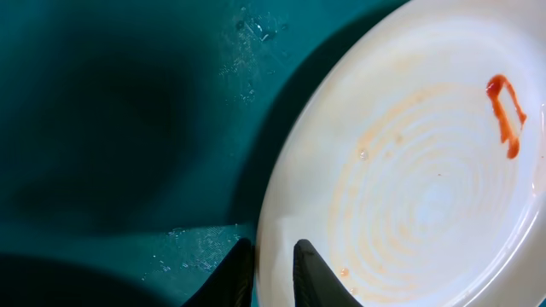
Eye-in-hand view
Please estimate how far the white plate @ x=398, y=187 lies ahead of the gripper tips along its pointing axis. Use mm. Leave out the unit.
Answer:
32
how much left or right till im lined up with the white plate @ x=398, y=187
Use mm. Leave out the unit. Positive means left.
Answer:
-56
